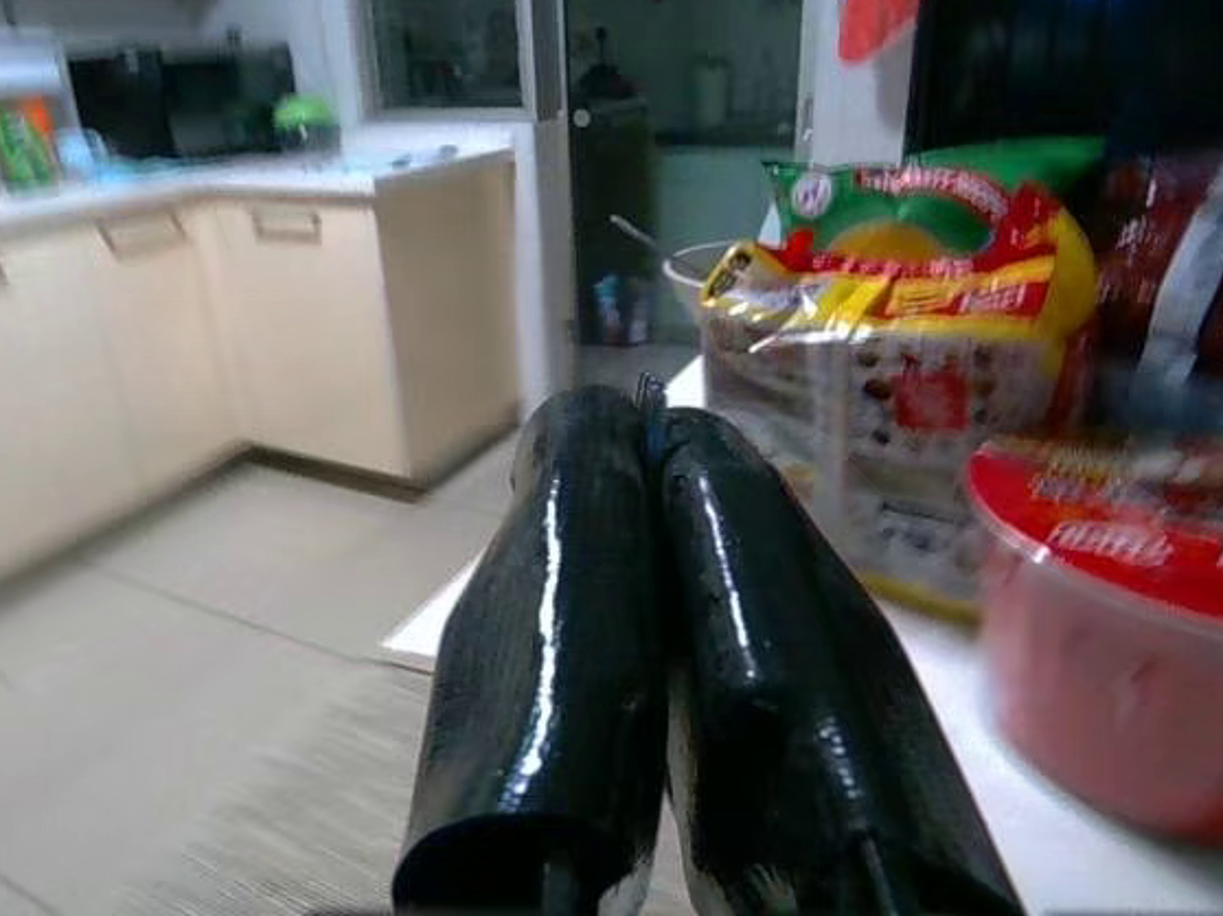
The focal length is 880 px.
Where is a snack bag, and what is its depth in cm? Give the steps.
Position in the image: (866, 369)
Edge pixels: (720, 265), (1033, 428)
Span in pixels = √((1033 − 720)² + (428 − 265)²) = 353 px
True span ≈ 14.4 cm
Distance from the camera = focal length × true span ÷ span in pixels = 880 × 14.4 ÷ 353 = 35.9 cm
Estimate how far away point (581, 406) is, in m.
0.089
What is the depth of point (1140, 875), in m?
0.250
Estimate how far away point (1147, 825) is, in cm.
25.8
